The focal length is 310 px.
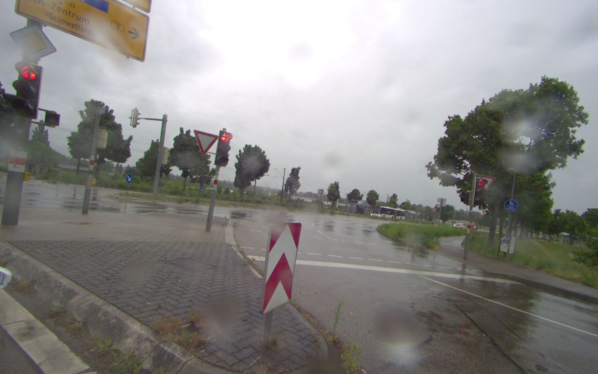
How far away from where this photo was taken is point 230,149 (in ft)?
33.2

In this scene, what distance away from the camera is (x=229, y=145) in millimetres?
10190

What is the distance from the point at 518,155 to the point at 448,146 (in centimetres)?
364

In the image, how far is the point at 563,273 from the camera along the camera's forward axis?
1188cm

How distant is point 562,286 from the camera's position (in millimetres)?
9353

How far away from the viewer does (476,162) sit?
1700cm

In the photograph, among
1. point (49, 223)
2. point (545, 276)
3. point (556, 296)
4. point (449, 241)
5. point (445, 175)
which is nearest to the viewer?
point (49, 223)

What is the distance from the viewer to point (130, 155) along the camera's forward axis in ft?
128

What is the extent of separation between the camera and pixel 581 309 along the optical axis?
7135 mm

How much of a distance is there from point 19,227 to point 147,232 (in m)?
2.63

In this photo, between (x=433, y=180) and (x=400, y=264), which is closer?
(x=400, y=264)

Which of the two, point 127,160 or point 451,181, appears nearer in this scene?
point 451,181

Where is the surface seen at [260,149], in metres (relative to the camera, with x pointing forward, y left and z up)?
(51.77, 6.69, 7.47)

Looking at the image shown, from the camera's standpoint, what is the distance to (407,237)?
18059mm

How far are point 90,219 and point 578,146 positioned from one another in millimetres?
22461

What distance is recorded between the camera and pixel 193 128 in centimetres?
987

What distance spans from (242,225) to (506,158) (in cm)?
1507

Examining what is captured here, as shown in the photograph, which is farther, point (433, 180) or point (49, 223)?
point (433, 180)

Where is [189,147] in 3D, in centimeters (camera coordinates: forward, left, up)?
(4259, 1537, 634)

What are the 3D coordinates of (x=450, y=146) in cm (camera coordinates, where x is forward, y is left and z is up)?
(1895, -927, 293)

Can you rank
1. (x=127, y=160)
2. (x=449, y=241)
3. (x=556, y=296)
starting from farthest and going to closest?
(x=127, y=160)
(x=449, y=241)
(x=556, y=296)

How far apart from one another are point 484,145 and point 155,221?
1808 centimetres

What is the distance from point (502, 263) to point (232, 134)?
12672 millimetres
